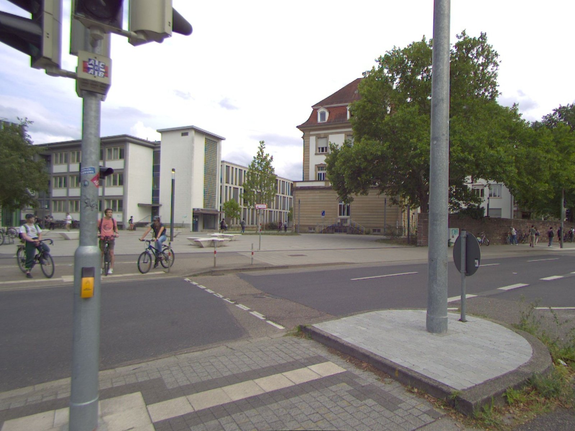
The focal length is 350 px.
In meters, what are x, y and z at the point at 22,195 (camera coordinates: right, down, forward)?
(-13.67, -0.99, 19.13)

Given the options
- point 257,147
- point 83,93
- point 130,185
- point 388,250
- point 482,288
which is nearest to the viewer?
point 83,93

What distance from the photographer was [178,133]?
46491 mm

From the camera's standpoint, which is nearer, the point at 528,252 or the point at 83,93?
the point at 83,93

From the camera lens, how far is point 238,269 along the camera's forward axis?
11.7 metres

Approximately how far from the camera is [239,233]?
89.7ft

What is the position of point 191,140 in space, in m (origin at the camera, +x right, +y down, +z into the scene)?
(-12.18, -9.17, 45.81)

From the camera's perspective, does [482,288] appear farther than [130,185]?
No

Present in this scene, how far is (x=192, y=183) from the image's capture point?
4649 centimetres

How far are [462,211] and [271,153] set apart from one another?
19.2m

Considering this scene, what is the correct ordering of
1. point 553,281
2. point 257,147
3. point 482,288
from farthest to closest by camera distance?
point 257,147 > point 553,281 > point 482,288

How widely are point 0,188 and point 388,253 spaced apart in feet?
63.5

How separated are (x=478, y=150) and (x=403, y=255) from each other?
10.5 metres

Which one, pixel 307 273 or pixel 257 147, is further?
pixel 257 147

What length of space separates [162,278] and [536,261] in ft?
47.8

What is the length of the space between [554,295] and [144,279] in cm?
982

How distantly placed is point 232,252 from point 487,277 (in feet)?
32.1

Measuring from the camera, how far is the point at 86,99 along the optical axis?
2.46 metres

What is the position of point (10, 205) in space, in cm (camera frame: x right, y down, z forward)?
(-1454, -50, 1952)

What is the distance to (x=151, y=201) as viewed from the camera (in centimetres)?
4894

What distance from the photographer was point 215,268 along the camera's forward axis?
11705 mm

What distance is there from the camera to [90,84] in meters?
2.42

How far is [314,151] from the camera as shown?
5117 cm
